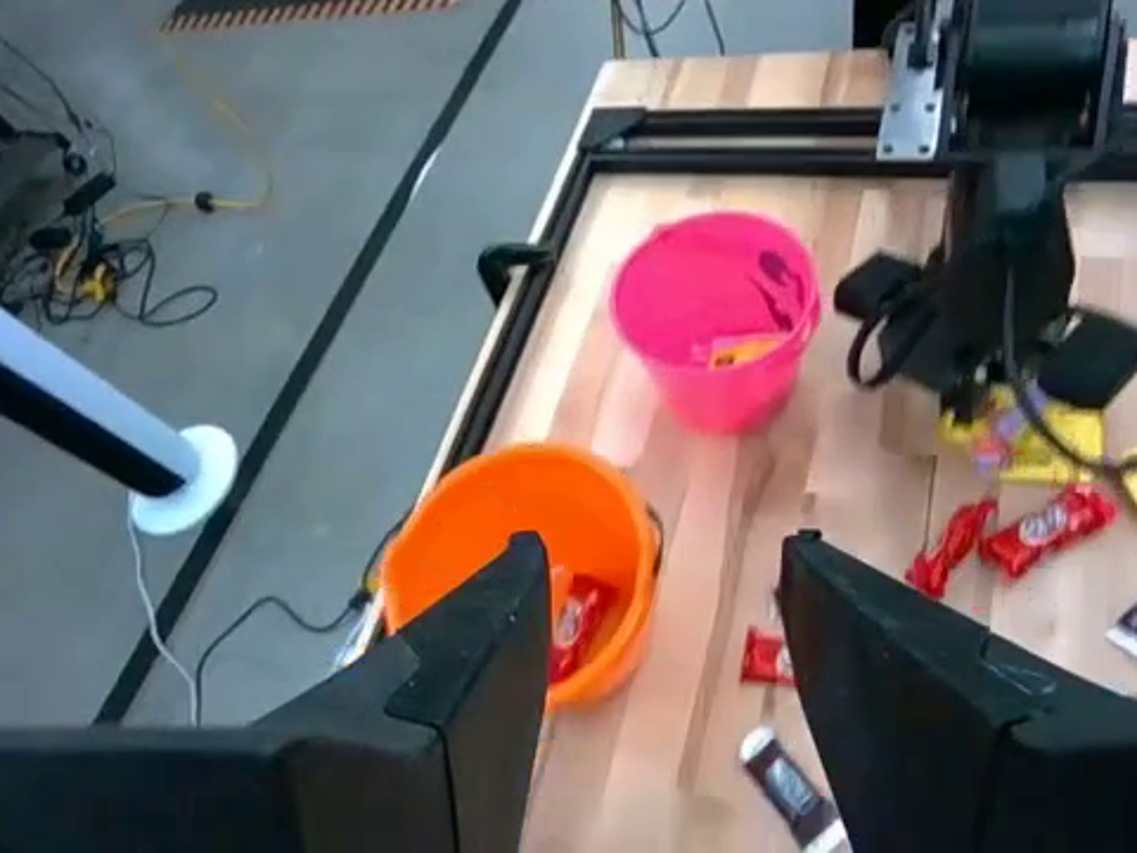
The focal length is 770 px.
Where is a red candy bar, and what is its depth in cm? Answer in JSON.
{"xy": [1078, 512], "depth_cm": 50.2}
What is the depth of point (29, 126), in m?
3.003
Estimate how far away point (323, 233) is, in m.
2.256
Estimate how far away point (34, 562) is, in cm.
190.6
